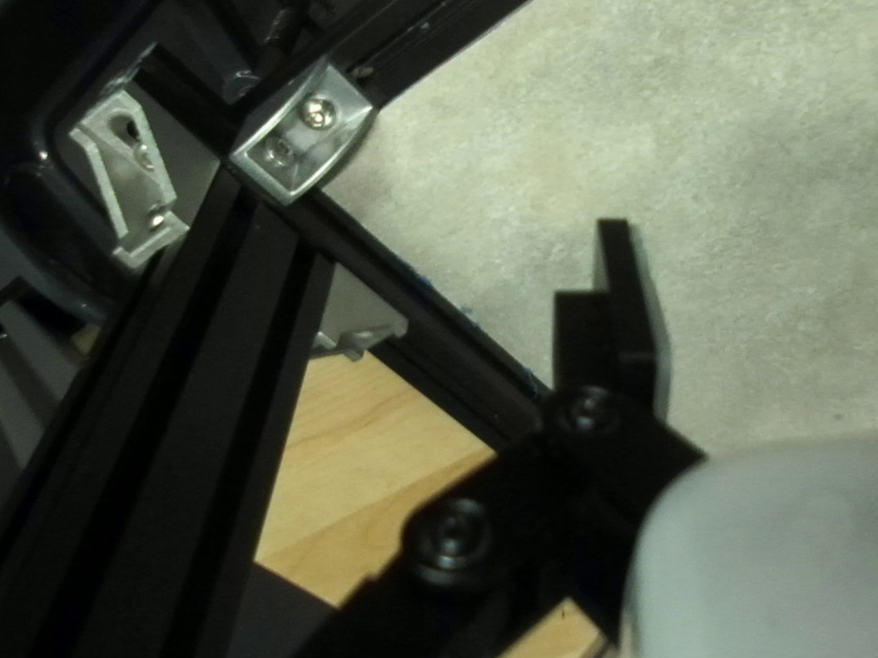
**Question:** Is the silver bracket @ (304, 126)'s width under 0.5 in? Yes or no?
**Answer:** No

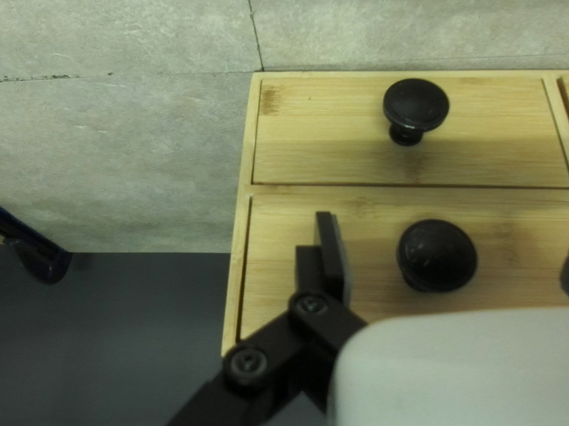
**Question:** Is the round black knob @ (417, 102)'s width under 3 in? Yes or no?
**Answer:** Yes

